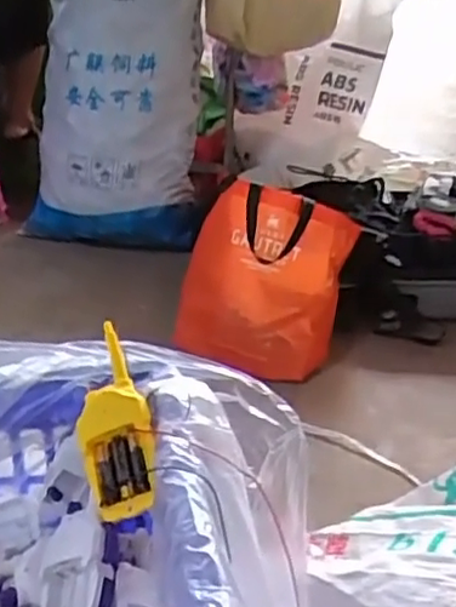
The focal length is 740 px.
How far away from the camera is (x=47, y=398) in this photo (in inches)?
24.94

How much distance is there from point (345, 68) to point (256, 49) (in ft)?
0.936

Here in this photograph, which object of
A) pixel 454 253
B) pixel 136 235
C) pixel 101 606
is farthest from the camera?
pixel 136 235

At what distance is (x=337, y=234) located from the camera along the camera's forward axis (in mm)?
1401

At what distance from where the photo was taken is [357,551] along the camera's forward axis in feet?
2.479

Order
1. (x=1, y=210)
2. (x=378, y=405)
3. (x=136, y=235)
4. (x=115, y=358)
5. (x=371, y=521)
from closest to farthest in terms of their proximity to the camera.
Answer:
(x=115, y=358) → (x=371, y=521) → (x=378, y=405) → (x=136, y=235) → (x=1, y=210)

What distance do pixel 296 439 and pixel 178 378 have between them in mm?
131

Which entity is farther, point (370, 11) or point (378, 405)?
point (370, 11)

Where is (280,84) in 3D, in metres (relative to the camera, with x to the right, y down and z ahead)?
(0.141, -0.588, 1.995)

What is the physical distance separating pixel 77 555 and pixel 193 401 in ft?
0.486

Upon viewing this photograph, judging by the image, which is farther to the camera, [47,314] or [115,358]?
[47,314]

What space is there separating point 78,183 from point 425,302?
850 mm

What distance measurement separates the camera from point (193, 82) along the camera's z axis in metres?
1.829

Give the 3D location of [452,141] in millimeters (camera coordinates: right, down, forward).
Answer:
(770, -557, 2567)

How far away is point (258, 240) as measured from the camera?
131.4cm

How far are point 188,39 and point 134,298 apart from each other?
0.671 m

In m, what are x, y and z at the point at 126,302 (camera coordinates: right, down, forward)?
(-0.268, -0.003, 1.942)

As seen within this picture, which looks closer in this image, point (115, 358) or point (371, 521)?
point (115, 358)

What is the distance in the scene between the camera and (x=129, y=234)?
72.97 inches

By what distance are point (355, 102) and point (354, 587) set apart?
1675 mm

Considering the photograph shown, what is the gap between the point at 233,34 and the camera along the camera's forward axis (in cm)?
188.3

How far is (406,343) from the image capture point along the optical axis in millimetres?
1490

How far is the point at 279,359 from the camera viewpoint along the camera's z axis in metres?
1.354
